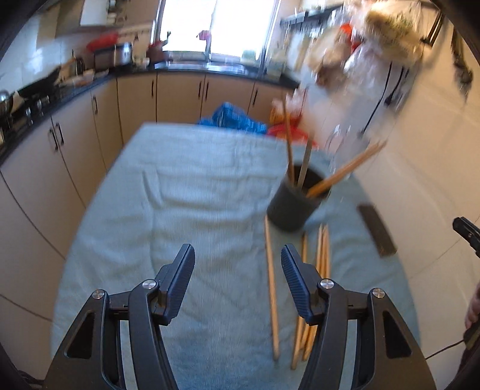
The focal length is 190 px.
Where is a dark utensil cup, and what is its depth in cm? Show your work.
Pixel: (289, 210)
Opposite edges: (279, 185), (312, 212)
Size in the image = √((312 − 279)² + (212 − 185)²) = 43 px
Real size ≈ 6.8 cm
Depth = focal length × real size ÷ size in the image = 190 × 6.8 ÷ 43 = 30.0 cm
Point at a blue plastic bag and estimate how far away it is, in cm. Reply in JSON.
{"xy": [230, 117], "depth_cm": 82.7}
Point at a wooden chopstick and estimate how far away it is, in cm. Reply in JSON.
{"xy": [274, 314], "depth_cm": 21.1}
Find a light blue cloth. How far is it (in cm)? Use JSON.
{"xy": [199, 186], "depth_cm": 35.1}
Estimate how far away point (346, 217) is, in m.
0.381
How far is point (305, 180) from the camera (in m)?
0.304
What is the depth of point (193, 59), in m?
1.365
